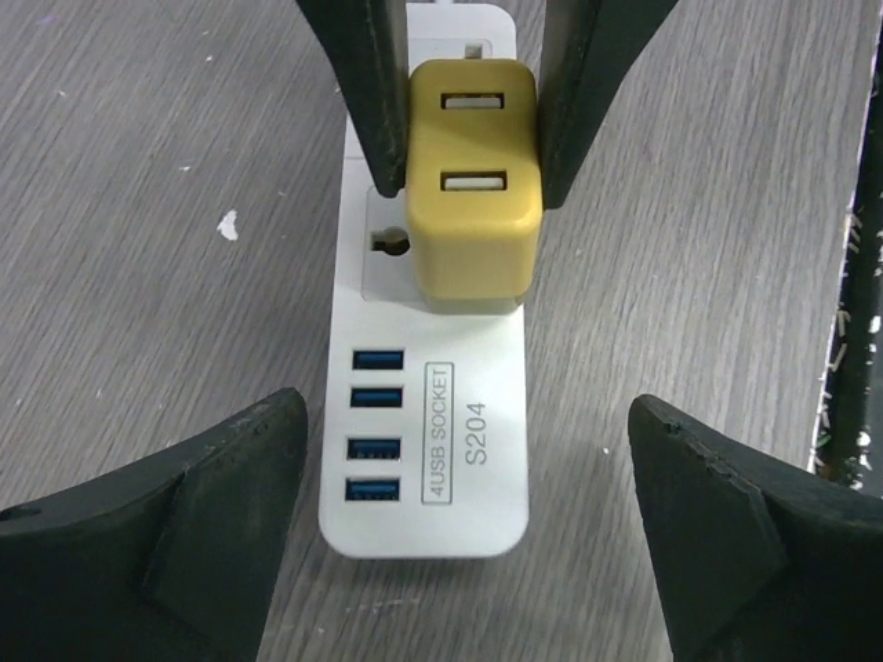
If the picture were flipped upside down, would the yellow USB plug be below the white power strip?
yes
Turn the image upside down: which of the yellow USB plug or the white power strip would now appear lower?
the yellow USB plug
